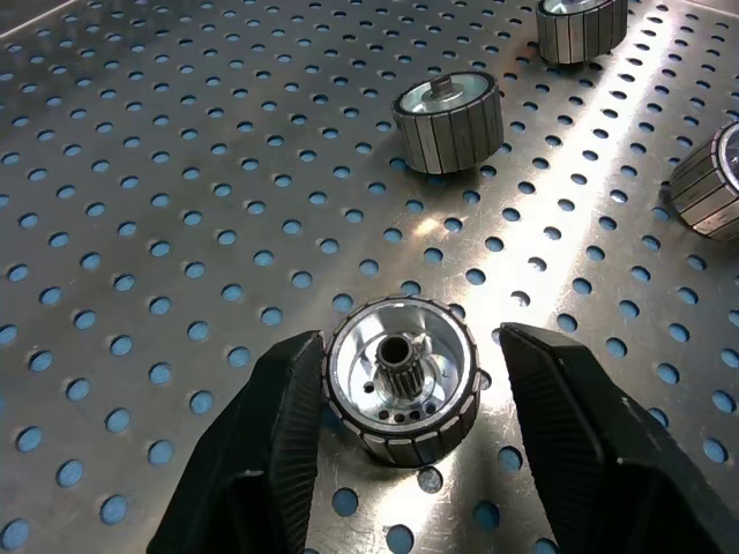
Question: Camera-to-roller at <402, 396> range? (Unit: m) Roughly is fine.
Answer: 0.10 meters

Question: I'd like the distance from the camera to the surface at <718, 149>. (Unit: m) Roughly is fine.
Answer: 0.15 meters

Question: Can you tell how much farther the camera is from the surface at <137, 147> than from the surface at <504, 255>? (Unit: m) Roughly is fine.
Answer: 0.03 meters

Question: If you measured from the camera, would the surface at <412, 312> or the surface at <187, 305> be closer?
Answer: The surface at <412, 312>

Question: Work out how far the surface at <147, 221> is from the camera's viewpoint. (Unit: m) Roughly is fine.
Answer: 0.17 meters

